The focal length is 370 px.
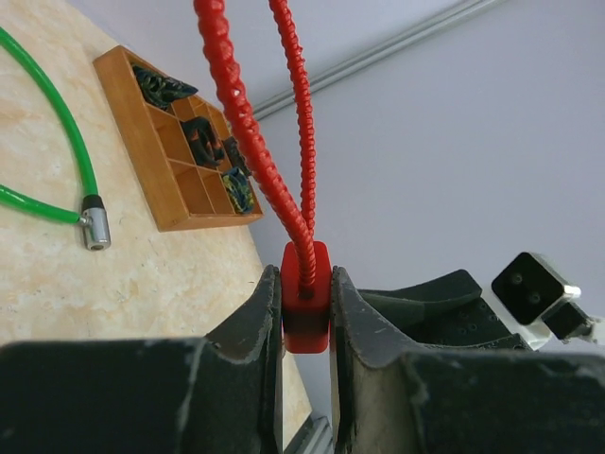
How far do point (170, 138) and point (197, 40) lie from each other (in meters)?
0.22

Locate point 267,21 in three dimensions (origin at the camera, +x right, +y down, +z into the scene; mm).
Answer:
(-75, -382, 678)

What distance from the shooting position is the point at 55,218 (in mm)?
335

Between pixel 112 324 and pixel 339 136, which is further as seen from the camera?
pixel 339 136

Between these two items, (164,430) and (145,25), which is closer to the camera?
(164,430)

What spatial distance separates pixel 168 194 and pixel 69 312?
211 millimetres

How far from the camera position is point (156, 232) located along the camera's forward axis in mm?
492

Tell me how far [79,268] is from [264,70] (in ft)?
2.00

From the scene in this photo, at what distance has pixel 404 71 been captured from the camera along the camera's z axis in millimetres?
864

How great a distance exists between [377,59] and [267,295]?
0.89m

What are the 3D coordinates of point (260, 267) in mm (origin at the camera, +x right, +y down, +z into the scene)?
(-103, 86, 810)

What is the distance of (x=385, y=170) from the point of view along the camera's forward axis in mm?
843

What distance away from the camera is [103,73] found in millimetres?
506

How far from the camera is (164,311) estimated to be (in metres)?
0.44

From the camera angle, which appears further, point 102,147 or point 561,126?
point 561,126

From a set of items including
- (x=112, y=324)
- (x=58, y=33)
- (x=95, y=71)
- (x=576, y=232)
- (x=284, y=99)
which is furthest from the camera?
(x=284, y=99)

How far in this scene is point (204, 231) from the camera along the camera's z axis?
0.63 meters

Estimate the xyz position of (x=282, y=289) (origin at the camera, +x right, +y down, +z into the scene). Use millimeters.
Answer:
(-8, 21, 122)

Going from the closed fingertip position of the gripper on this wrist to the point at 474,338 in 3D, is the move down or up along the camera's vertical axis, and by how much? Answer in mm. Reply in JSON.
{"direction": "down", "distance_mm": 55}

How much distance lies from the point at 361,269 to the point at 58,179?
607 mm

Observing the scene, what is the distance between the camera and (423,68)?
0.85m

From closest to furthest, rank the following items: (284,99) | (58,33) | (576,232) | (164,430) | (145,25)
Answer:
1. (164,430)
2. (58,33)
3. (145,25)
4. (576,232)
5. (284,99)

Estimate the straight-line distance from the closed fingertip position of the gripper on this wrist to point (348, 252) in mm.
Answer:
696

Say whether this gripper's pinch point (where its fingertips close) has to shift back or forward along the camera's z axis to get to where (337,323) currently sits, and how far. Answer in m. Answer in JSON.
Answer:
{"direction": "back", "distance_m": 0.056}

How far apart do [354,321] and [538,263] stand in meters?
0.23

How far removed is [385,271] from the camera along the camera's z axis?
813 millimetres

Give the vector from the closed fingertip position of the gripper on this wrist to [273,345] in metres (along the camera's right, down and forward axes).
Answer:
(-0.008, 0.004, -0.076)
